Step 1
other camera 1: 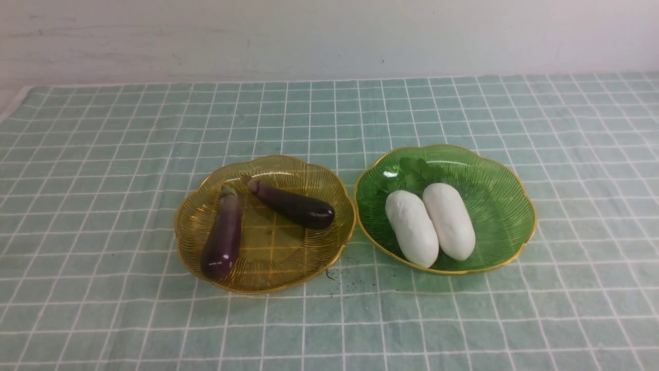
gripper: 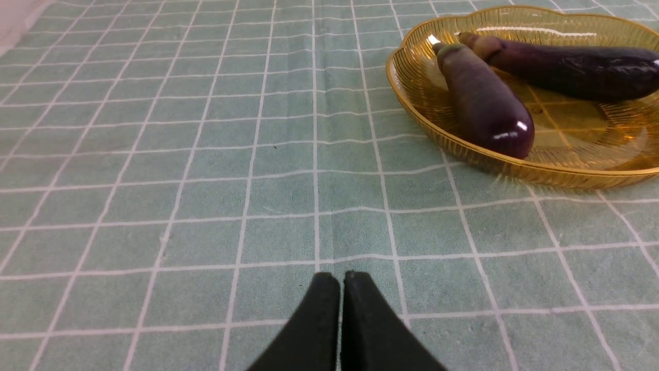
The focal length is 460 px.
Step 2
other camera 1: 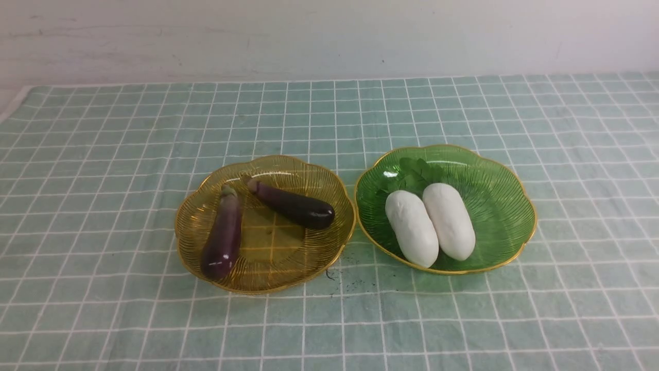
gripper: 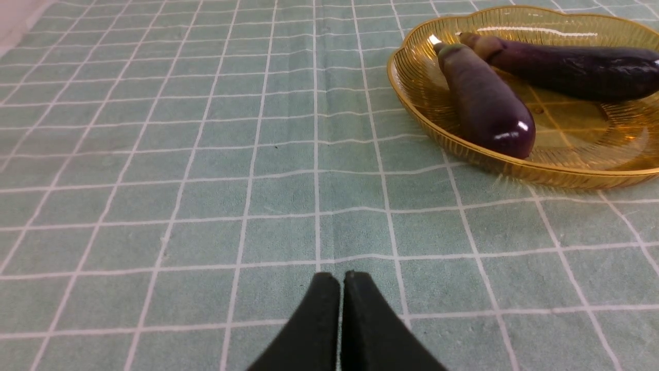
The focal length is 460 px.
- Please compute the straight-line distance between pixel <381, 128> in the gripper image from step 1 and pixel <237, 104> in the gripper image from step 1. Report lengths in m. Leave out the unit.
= 0.128
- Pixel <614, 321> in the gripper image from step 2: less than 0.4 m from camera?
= Yes
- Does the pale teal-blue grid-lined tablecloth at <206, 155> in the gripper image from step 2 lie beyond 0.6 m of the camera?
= No
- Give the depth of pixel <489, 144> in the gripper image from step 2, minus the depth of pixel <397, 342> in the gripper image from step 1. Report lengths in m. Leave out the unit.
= 0.212
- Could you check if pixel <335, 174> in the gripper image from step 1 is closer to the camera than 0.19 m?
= No
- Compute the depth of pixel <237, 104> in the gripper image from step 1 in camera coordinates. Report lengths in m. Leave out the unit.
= 0.402
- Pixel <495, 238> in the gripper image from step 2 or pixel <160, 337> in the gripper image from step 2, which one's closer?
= pixel <160, 337> in the gripper image from step 2
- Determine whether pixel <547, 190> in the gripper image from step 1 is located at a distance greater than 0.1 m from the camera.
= Yes
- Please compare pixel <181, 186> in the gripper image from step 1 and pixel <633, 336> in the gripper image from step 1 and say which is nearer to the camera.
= pixel <633, 336> in the gripper image from step 1
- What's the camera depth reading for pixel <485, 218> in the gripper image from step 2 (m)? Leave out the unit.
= 0.290
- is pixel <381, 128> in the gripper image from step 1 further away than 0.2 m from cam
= Yes
